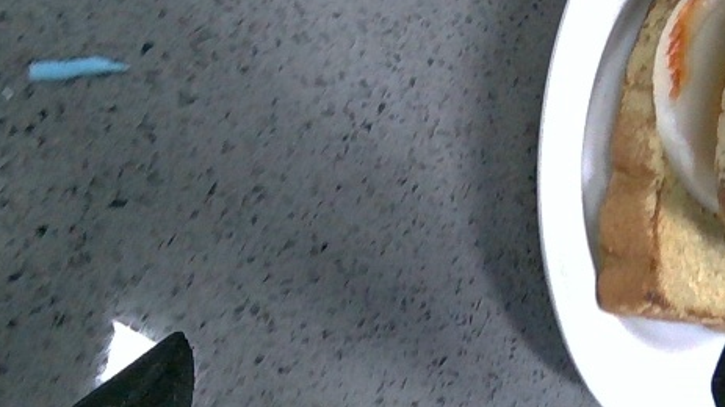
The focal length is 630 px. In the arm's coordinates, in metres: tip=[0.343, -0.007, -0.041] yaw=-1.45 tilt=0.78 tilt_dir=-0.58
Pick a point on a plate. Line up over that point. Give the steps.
Plate: at (649, 370)
Going straight down, the gripper lands at: (295, 329)
Offset right in the image ≈ 0.114 m
Offset up in the image ≈ -0.014 m
Image right, in the arm's axes = (cos(yaw), sin(yaw)) = (cos(-1.45), sin(-1.45)) = (0.121, -0.993)
Image up, in the arm's axes = (-sin(yaw), cos(yaw)) = (0.993, 0.121)
Move = offset right × image right + offset up × image up = 0.114 × (0.121, -0.993) + (-0.014) × (0.993, 0.121) = (0.000, -0.115) m
New position = tip + move = (0.343, -0.007) + (0.000, -0.115) = (0.343, -0.122) m
Distance to move = √(0.000² + (-0.115)²) = 0.115 m
Lined up before the move (within 0.02 m)? 0.115 ≥ 0.02, so no
